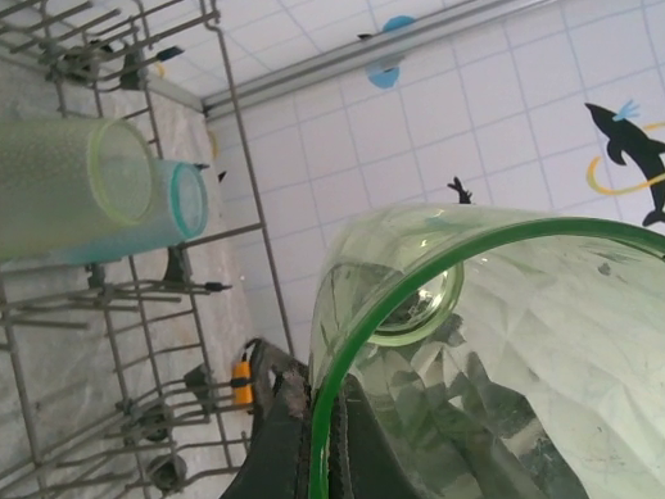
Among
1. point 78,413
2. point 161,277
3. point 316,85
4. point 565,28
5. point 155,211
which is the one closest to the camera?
point 155,211

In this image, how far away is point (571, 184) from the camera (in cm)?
68.7

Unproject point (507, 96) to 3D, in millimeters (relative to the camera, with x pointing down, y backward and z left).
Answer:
(-213, -700, -243)

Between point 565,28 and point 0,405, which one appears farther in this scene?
point 565,28

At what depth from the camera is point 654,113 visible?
2.160 feet

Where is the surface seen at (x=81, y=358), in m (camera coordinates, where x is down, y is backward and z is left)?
(0.088, -0.401, 0.204)

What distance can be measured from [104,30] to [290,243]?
1.355ft

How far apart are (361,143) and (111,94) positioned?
365 mm

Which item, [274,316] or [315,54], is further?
[274,316]

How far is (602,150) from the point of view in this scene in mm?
675

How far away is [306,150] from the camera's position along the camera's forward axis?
774mm

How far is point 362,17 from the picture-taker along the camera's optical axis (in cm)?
65.3

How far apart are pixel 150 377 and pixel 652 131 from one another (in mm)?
677

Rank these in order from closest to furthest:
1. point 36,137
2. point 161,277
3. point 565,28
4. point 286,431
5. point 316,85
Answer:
point 286,431, point 36,137, point 161,277, point 565,28, point 316,85

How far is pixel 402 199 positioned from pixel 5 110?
0.52 metres

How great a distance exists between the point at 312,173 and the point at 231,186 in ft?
0.45

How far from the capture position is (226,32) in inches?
23.62

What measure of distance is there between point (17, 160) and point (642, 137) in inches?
28.00

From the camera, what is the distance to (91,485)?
37.0 cm

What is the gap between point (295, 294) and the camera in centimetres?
78.5

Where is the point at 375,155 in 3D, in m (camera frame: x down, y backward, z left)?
(-0.140, -0.749, -0.063)

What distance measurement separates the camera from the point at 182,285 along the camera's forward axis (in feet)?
1.40

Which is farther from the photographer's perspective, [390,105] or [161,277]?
[390,105]
